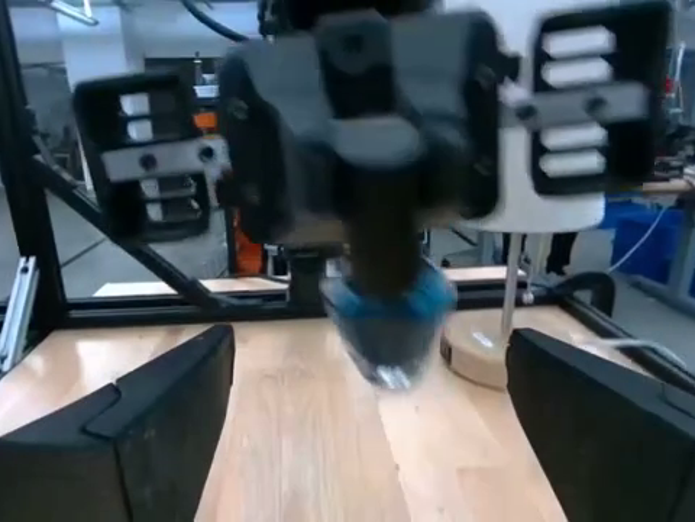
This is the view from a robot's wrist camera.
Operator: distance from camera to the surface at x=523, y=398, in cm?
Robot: 9.8cm.
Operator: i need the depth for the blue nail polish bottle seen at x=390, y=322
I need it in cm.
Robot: 9.2cm.
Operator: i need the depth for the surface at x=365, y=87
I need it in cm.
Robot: 13.9cm.
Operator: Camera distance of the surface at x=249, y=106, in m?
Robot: 0.130m.
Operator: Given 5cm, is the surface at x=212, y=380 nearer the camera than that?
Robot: No.
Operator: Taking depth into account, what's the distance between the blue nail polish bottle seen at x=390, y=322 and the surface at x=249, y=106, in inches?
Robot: 3.0in.
